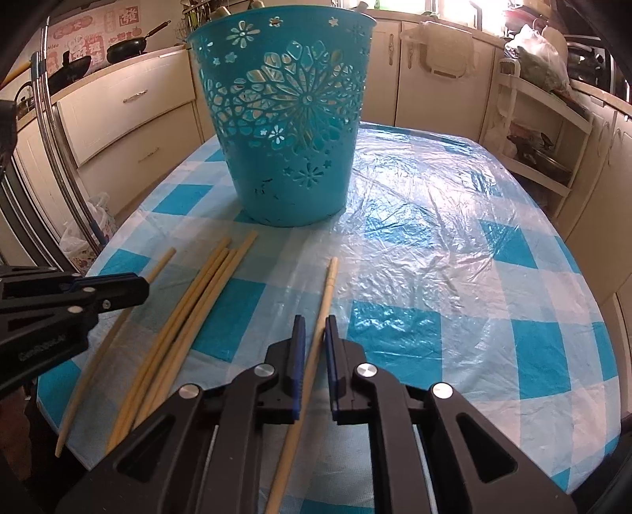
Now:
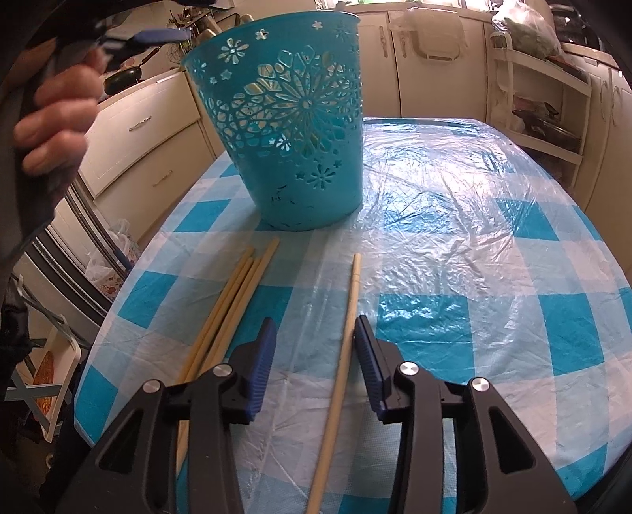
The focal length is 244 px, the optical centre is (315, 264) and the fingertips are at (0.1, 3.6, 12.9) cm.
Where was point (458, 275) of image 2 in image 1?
[433, 291]
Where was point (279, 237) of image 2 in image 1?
[257, 230]
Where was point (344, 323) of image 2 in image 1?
[315, 326]
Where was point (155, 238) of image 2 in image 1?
[132, 216]
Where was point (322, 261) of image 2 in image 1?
[298, 260]
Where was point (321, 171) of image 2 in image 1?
[309, 170]
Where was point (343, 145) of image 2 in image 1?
[336, 146]
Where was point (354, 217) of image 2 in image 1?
[335, 220]
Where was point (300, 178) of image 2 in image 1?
[287, 174]
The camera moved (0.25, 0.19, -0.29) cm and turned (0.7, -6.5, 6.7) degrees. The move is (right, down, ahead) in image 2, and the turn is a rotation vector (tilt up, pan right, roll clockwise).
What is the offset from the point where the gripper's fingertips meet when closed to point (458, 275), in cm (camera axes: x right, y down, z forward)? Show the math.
Same point in image 1: (433, 291)
Lens distortion: too large to triangulate
Depth by eye: about 13.6 cm
Right of the camera: about 9.1 cm
Down from the camera: about 0.7 cm
From the fingertips = (right, down, depth) - fingertips = (9.1, 0.7, 13.6) - (0.1, 3.6, 12.9) = (9.0, -2.9, 0.7) cm
Would closing now pinch that exact spot? no
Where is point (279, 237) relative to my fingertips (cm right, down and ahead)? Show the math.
Same point in image 1: (257, 230)
Lens distortion: small
With the camera's turn undone = (257, 230) rotated by (-0.7, 6.5, -6.7) degrees = (282, 239)
Shift in x = 282 - 279 = 3 px, too small to triangulate
Depth by eye: about 19.6 cm
Right of the camera = (x - centre x) * depth / focal length = (279 - 315) * 19.6 / 244 = -2.9 cm
Down from the camera = (y - centre y) * depth / focal length = (237 - 264) * 19.6 / 244 = -2.2 cm
From the fingertips = (right, down, depth) - fingertips = (-2.9, -2.2, 19.6) - (0.1, 3.6, 12.9) = (-3.0, -5.8, 6.7) cm
Would closing now pinch that exact spot? no
